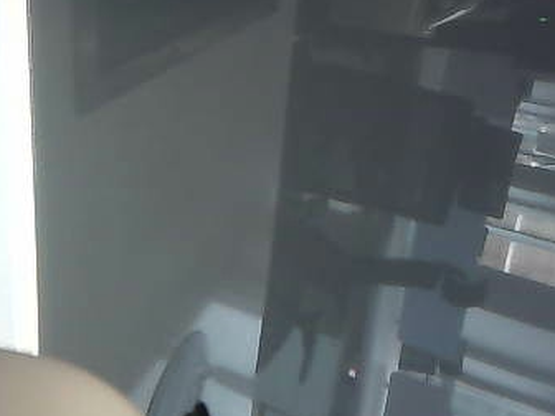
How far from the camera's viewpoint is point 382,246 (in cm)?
33.2

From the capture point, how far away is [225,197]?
0.351 m

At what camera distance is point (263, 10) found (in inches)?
12.03

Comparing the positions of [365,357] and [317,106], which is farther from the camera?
[365,357]

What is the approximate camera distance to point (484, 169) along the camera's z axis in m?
0.301

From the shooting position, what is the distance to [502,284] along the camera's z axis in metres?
0.320

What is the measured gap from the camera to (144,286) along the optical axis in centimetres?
39.3

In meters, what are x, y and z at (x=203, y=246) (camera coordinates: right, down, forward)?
(-0.036, 0.019, 0.368)

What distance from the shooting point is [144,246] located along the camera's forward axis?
1.251ft

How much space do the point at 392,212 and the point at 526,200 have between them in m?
0.053

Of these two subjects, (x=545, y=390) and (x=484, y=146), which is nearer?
(x=484, y=146)

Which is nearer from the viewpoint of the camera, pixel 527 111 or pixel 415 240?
pixel 527 111

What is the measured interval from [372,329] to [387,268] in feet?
0.111

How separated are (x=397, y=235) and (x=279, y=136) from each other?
6.6cm

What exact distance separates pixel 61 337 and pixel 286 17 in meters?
0.236

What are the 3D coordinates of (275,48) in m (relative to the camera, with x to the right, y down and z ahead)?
(-0.001, -0.067, 0.311)

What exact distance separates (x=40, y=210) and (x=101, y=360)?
94 mm

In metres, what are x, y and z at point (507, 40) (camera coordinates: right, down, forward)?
(0.084, -0.062, 0.277)

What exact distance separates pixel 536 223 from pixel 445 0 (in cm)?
9.4

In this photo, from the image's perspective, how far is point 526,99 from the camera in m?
0.284

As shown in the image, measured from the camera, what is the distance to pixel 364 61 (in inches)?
11.80

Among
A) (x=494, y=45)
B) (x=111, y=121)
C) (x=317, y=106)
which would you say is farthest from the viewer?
(x=111, y=121)

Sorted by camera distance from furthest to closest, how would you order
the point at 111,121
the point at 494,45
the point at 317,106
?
the point at 111,121
the point at 317,106
the point at 494,45
